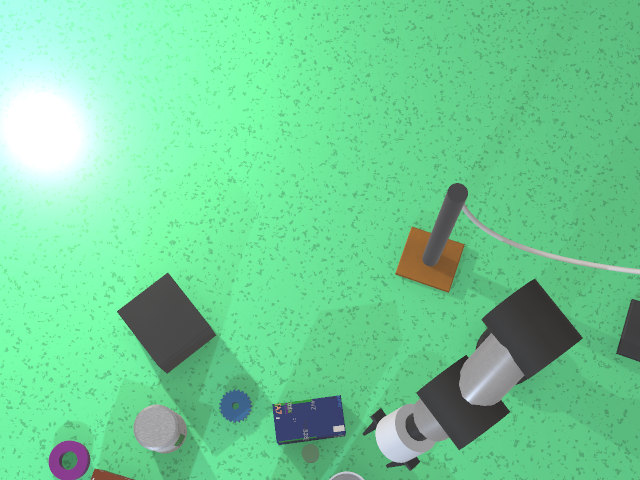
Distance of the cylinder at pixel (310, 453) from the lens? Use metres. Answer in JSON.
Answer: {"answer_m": 1.62}
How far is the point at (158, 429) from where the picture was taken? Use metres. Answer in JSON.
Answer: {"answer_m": 1.58}
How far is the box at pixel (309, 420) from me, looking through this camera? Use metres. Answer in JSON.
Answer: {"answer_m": 1.61}
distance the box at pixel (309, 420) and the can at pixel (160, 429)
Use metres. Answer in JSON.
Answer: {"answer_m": 0.25}
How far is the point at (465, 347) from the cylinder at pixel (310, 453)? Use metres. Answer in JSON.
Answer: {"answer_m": 0.34}
